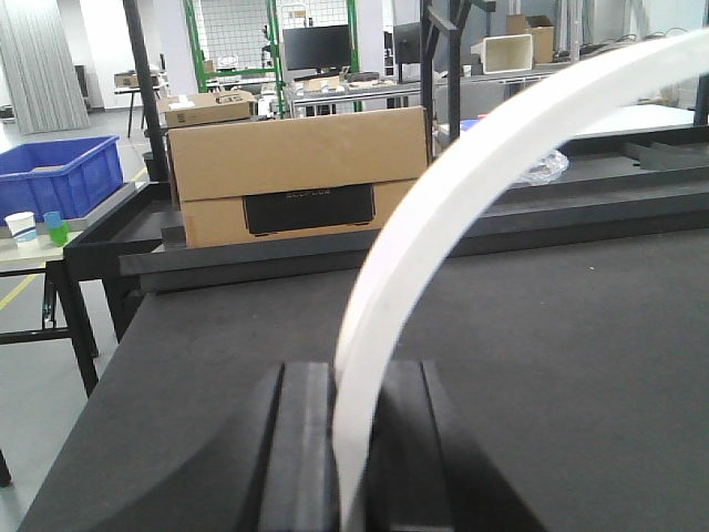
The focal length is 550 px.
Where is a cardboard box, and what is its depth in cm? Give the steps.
Position in the image: (271, 180)
Edges: (178, 189), (426, 164)
Size in pixels = sqrt((426 - 178)^2 + (189 - 164)^2) = 249 px
True size: about 44.6 cm
Depth = focal length * true size / size in pixels = 550 * 44.6 / 249 = 98.5 cm
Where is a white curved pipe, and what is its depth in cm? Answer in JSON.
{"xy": [479, 166], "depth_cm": 8.3}
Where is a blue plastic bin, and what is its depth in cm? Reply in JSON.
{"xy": [90, 176], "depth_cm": 157.8}
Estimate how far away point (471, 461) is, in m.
0.077
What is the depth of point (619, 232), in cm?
110.5
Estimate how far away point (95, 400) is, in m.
0.724
